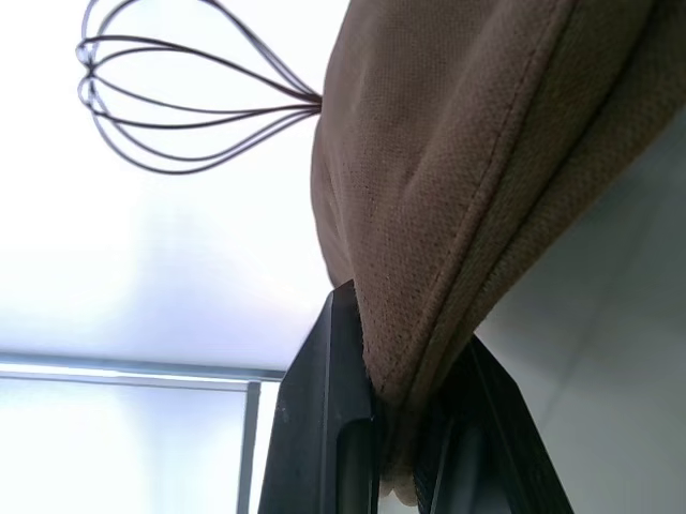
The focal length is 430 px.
In this photo, of pixel (451,45) and pixel (402,392), the one closer to the camera is pixel (402,392).
The range from the camera to pixel (368,216) is 79 millimeters.
Relative to the camera, pixel (349,137) sits at a depth of 102 millimeters.
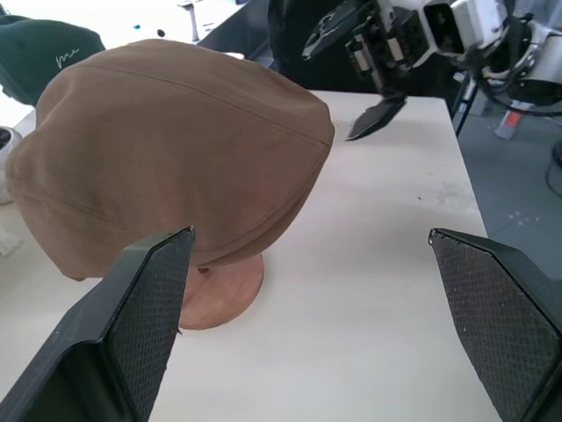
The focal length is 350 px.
In this photo, of pixel (214,240) and pixel (133,254), the one closer to the camera is pixel (133,254).
The range from the camera to pixel (237,251) is 229 millimeters.
Relative to the camera, pixel (274,27) sits at a depth of 724 millimeters.
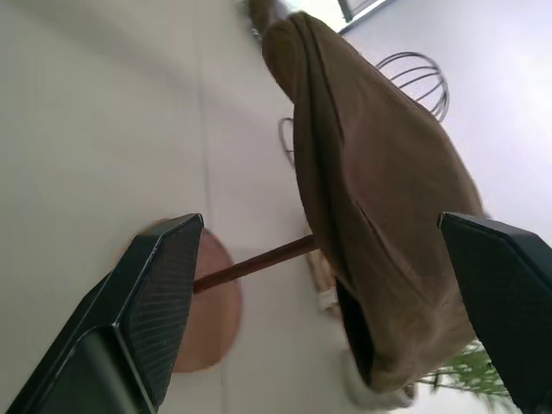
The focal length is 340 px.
In this photo, of pixel (59,348) and pixel (183,76), the one closer to the camera is pixel (59,348).
The range from the camera to pixel (449,230) is 97 millimeters.
Relative to the camera, pixel (201,141) sits at a depth of 449 millimeters.
